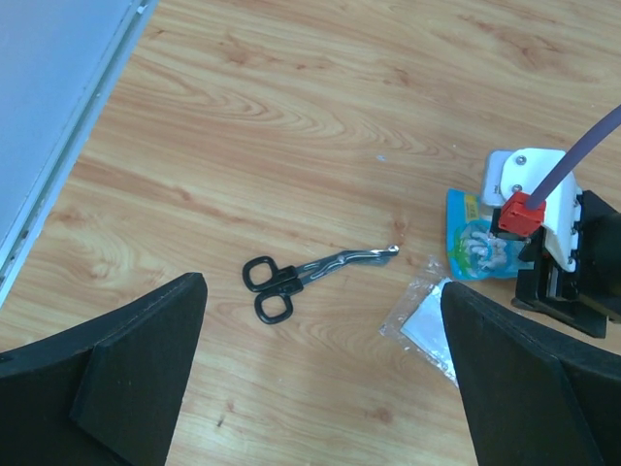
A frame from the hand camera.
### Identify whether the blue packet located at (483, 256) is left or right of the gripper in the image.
right

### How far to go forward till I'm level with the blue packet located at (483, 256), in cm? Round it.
roughly 16 cm

